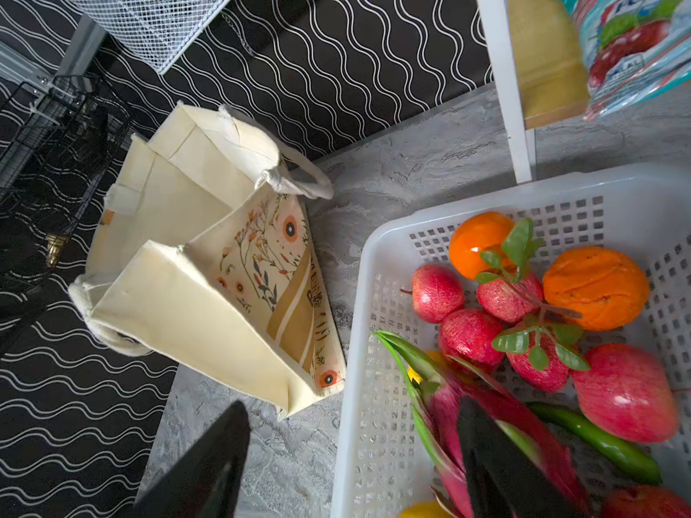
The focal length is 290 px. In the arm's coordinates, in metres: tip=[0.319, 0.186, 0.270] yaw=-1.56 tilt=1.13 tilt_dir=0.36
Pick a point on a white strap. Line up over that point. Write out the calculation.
White strap: at (282, 184)
Where the gripper would land: (510, 432)
Error right in the image ≈ -0.121 m
Error up in the image ≈ 0.203 m
Image right, in the arm's axes = (cos(yaw), sin(yaw)) = (cos(-1.56), sin(-1.56)) = (0.011, -1.000)
Image up, in the arm's axes = (-sin(yaw), cos(yaw)) = (1.000, 0.011)
Move = error right × image right + error up × image up = -0.121 × (0.011, -1.000) + 0.203 × (1.000, 0.011) = (0.202, 0.123) m
New position = tip + move = (0.319, 0.186) + (0.202, 0.123) = (0.521, 0.309) m
Distance to move = √(0.202² + 0.123²) = 0.237 m
Lined up before the move (within 0.02 m)? 0.237 ≥ 0.02, so no
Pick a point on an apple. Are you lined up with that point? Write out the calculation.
Apple: at (625, 396)
Where the gripper would land: (510, 432)
Error right in the image ≈ 0.088 m
Error up in the image ≈ 0.017 m
Image right, in the arm's axes = (cos(yaw), sin(yaw)) = (cos(-1.56), sin(-1.56)) = (0.011, -1.000)
Image up, in the arm's axes = (-sin(yaw), cos(yaw)) = (1.000, 0.011)
Move = error right × image right + error up × image up = 0.088 × (0.011, -1.000) + 0.017 × (1.000, 0.011) = (0.018, -0.088) m
New position = tip + move = (0.319, 0.186) + (0.018, -0.088) = (0.337, 0.098) m
Distance to move = √(0.018² + (-0.088)²) = 0.090 m
Lined up (within 0.02 m)? 0.090 ≥ 0.02, so no
